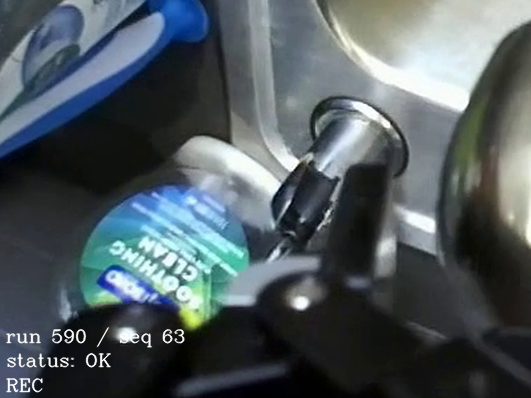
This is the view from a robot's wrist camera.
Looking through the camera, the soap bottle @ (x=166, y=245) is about 0.475 m away.
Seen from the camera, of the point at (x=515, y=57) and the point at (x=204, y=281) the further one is the point at (x=204, y=281).
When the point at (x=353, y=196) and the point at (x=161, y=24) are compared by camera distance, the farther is the point at (x=161, y=24).
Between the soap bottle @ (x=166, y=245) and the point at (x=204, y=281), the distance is 0.024 m.
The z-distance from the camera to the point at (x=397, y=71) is 0.412 m.
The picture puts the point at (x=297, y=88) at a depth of 0.449 m.
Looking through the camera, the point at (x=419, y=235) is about 0.460 m away.
